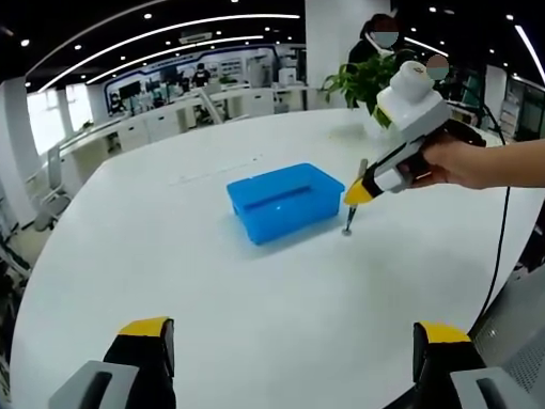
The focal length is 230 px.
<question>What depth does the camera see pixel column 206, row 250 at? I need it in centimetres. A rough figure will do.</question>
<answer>33 cm.</answer>
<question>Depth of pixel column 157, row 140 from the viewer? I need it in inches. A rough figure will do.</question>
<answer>91 in.</answer>
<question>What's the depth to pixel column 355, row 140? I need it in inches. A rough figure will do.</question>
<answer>27 in.</answer>
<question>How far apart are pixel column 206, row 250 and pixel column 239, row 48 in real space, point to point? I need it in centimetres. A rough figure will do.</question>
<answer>535 cm.</answer>
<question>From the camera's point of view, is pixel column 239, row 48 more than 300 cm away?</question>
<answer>Yep.</answer>
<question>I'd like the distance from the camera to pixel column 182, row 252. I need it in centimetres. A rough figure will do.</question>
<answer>33 cm.</answer>
